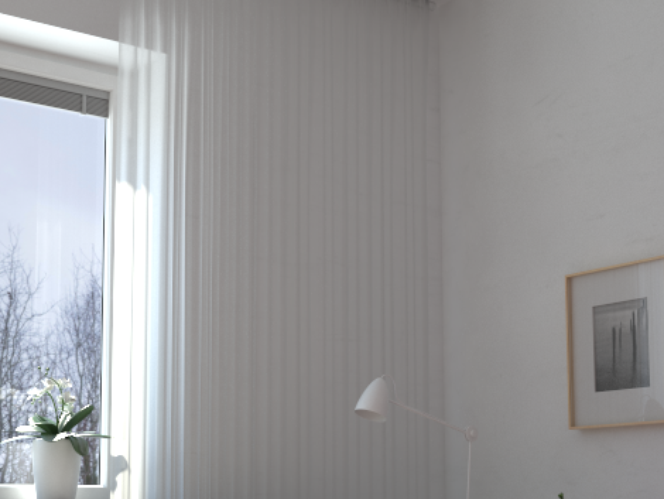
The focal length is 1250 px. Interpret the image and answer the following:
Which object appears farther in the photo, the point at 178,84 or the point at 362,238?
the point at 362,238

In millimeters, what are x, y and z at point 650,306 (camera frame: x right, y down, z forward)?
(1006, 178, 3932)

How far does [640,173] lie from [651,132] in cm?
13

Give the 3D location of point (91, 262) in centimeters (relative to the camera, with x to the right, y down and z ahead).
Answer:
(-81, 5, 424)

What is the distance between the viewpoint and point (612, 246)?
13.6 feet

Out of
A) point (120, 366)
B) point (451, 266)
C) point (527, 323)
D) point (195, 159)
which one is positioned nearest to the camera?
point (120, 366)

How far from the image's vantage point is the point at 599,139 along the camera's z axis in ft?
14.0

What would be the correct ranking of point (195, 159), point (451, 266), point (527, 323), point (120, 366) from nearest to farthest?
point (120, 366), point (195, 159), point (527, 323), point (451, 266)

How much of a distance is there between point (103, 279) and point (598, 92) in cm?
179

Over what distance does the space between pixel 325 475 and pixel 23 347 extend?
1092mm

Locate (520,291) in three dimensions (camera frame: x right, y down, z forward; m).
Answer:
(0.67, 0.15, 4.47)

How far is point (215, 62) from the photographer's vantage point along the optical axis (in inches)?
169

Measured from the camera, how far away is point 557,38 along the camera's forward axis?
14.7ft

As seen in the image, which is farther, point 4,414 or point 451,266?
point 451,266

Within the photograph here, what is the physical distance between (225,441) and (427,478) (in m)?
0.87

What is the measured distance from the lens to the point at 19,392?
13.1 ft

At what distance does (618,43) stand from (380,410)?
1488 millimetres

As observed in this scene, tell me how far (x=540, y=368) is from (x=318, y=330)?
2.58 ft

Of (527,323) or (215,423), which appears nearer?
(215,423)

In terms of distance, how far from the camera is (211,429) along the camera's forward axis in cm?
404

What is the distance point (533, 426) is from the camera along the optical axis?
4.33 m

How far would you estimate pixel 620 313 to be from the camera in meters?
4.03

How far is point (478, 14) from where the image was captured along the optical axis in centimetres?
485
